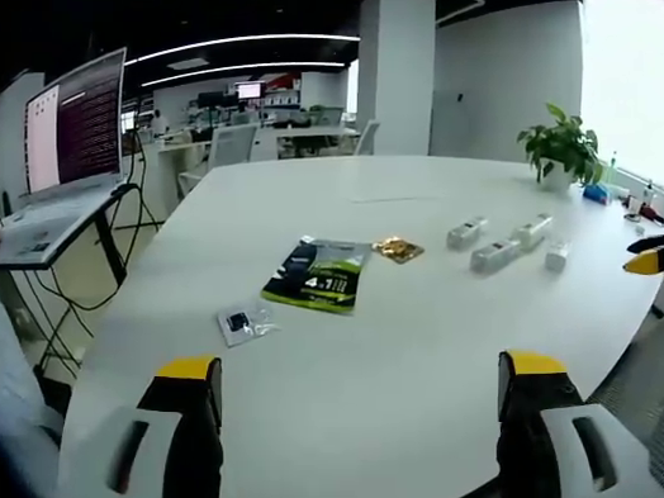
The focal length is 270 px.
Q1. From the camera's point of view, is the spot at pixel <341, 337> or the spot at pixel <413, 217> farther away?
A1. spot at pixel <413, 217>

Q2. Which sits closer to the camera, the spot at pixel <249, 42> or the spot at pixel <226, 322>, in this frame?
A2. spot at pixel <226, 322>

Q3. If I'm looking through this camera, how far away is the spot at pixel <172, 93>? Use centimeters. No need to be exact. Digits only.
A3. 472

